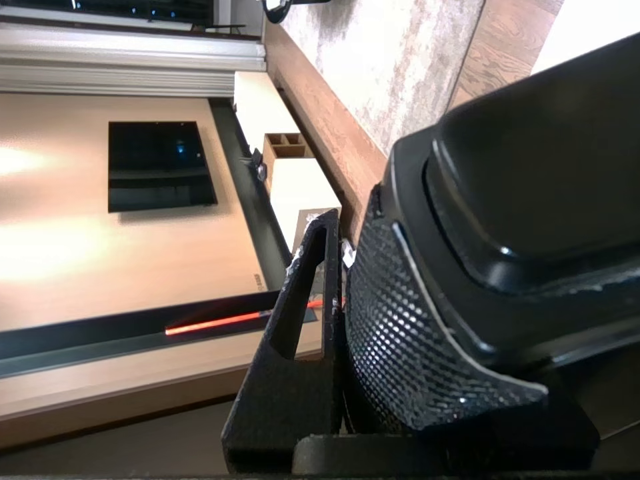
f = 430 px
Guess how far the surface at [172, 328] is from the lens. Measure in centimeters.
248.4 centimeters.
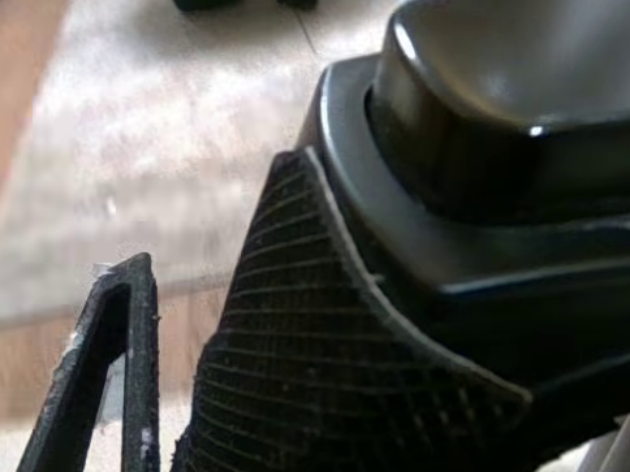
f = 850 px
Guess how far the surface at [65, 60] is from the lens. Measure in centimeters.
291.0 centimeters.
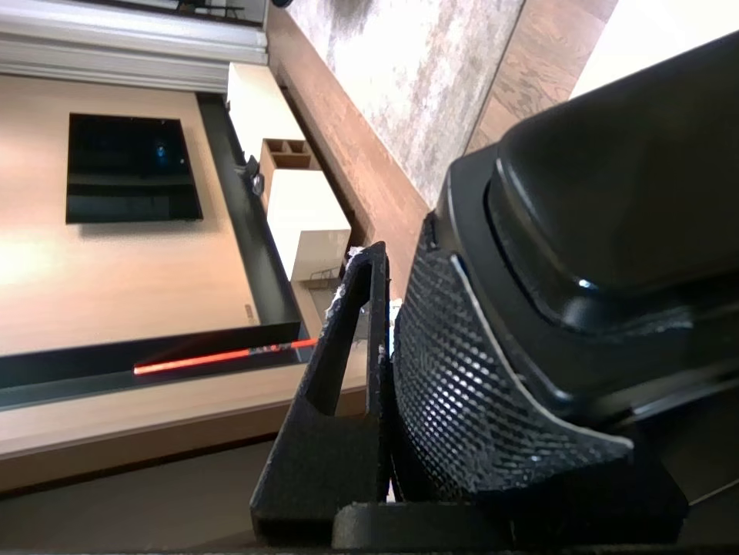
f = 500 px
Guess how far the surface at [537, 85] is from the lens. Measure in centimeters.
154.4 centimeters.
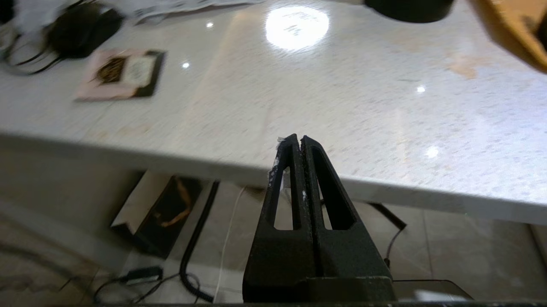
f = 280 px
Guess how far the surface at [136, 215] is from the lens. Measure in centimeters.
90.3 centimeters.
